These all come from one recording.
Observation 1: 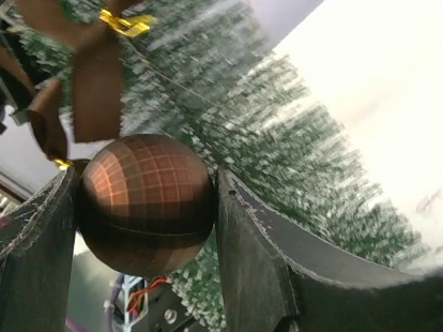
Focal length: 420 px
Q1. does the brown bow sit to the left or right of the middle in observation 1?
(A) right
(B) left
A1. B

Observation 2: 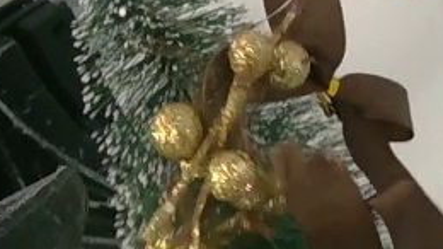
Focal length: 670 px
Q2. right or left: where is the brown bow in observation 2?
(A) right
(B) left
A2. A

